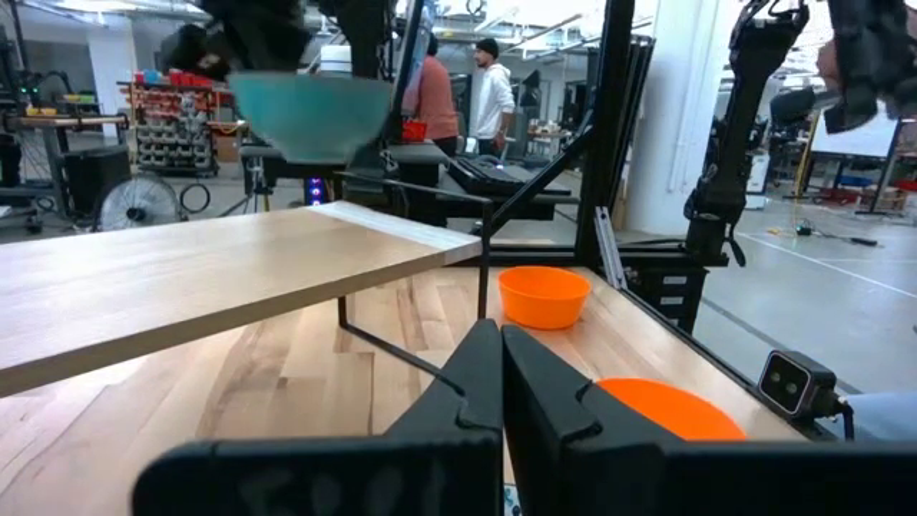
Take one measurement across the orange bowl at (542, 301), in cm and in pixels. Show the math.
Physical size: about 9.8 cm
Opposite edges: (502, 298), (585, 298)
Size in pixels = 585 - 502 = 83 px
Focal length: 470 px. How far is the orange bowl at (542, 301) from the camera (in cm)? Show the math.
Depth = focal length * physical size / size in pixels = 470 * 9.8 / 83 = 55.5 cm
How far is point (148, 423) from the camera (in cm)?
35.4
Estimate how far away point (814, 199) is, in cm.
400.8
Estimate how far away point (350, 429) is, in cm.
36.7
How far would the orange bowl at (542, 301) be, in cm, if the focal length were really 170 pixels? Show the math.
Depth = focal length * physical size / size in pixels = 170 * 9.8 / 83 = 20.1 cm
